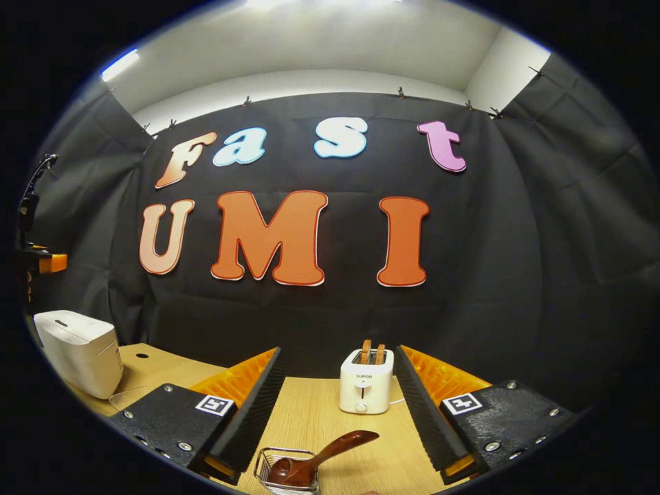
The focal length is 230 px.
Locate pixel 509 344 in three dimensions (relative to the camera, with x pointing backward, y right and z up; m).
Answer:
(-0.492, 0.614, -0.376)

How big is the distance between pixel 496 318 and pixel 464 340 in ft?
0.451

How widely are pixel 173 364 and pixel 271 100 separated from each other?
137.3 cm

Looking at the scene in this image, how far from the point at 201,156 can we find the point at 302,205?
23.12 inches

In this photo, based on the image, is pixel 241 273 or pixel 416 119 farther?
pixel 416 119

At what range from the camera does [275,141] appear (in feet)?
2.366

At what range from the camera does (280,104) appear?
0.805 m

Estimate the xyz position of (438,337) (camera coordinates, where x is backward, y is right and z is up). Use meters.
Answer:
(-0.585, 0.344, -0.327)

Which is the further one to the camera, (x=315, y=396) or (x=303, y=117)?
(x=303, y=117)

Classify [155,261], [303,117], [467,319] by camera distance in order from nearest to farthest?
[467,319], [155,261], [303,117]

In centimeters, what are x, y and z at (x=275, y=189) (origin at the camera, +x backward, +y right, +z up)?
(-65.5, -17.3, 20.7)

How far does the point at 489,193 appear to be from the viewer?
24.77 inches

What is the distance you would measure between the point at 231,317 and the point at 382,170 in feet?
2.366

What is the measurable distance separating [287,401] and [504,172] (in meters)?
1.173

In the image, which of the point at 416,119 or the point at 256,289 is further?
the point at 416,119

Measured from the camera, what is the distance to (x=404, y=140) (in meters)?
0.693

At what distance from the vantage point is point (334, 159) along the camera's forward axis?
674 mm

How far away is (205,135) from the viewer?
80.9cm

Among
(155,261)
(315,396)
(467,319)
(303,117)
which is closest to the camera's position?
(315,396)

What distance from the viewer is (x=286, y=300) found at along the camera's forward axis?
2.003 ft

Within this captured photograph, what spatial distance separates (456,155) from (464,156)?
3.9cm

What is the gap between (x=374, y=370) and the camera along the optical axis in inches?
15.64

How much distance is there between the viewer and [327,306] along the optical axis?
607 mm
